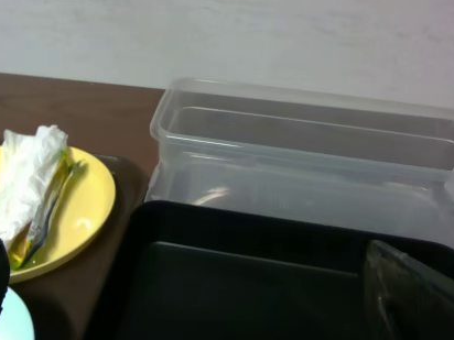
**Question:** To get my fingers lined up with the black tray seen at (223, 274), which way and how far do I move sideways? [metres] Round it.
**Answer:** 0.03 to the right

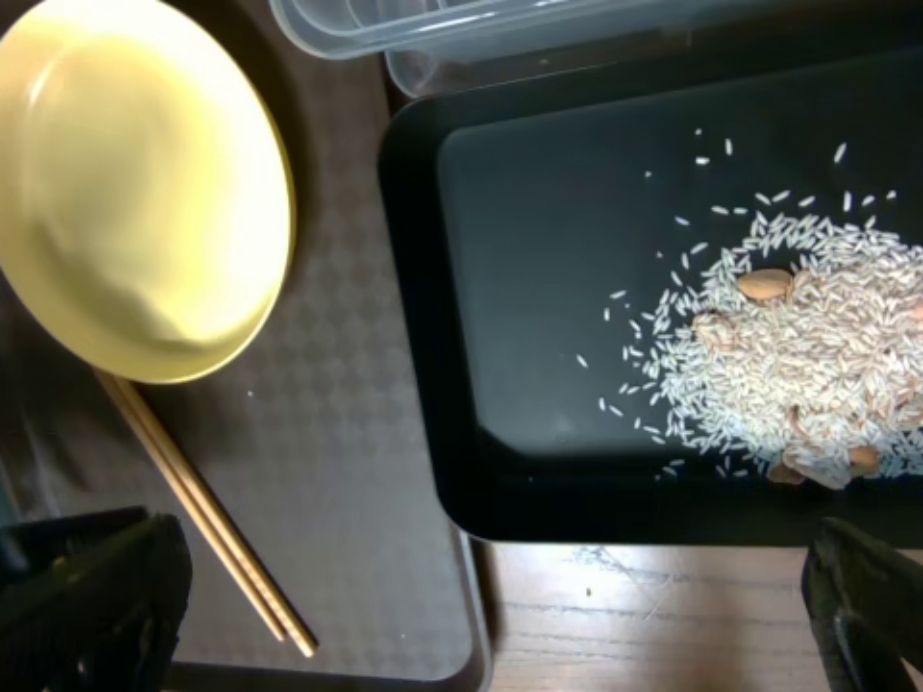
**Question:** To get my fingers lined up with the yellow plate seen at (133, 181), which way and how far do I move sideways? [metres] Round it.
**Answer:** 0.18 to the left

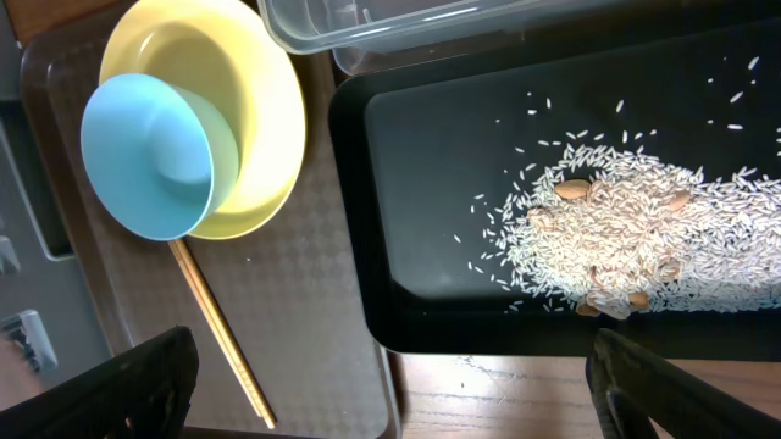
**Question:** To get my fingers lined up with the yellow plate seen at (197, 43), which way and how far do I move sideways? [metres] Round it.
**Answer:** 0.15 to the left

